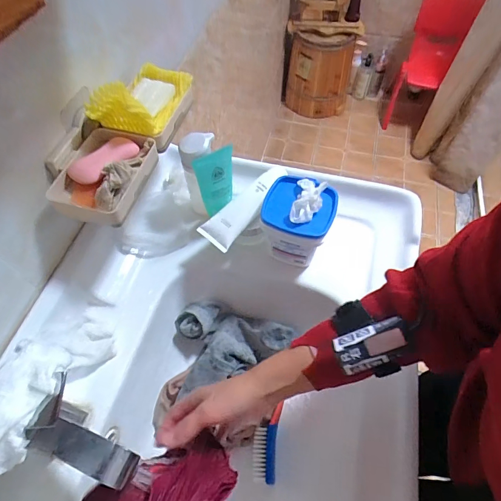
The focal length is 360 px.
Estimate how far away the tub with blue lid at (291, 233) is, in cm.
50.7
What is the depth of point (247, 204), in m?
0.509
